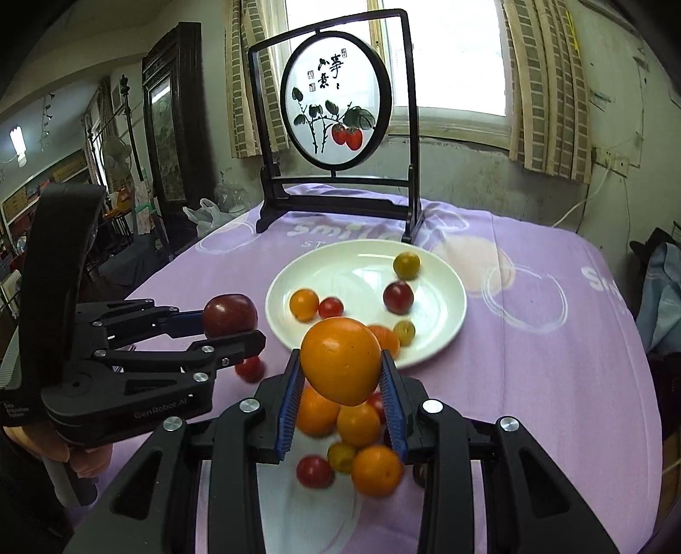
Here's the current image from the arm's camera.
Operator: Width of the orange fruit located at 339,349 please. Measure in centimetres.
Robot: 3.4 cm.
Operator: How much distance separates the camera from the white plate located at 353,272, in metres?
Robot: 0.406 m.
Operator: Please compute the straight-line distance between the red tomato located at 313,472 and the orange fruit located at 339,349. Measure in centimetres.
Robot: 14.3 cm.
